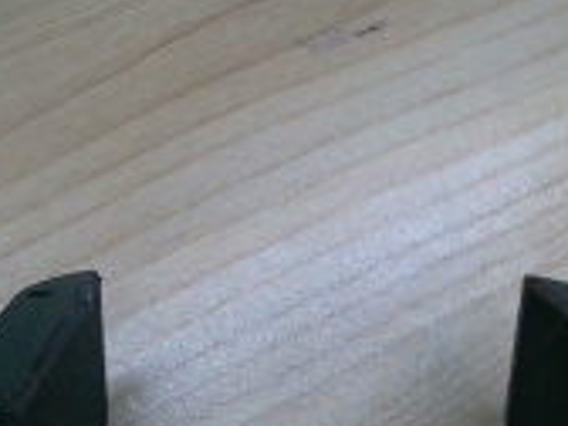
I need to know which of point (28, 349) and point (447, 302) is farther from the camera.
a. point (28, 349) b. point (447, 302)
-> b
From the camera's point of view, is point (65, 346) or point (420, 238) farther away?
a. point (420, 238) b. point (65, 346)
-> a
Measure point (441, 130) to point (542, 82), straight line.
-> 2.5 centimeters
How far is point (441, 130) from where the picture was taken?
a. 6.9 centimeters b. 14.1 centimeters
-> b
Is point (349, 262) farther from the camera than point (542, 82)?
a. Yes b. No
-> b
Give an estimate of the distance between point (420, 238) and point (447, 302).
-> 1.3 centimeters
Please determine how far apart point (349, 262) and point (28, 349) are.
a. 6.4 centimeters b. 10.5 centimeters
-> a
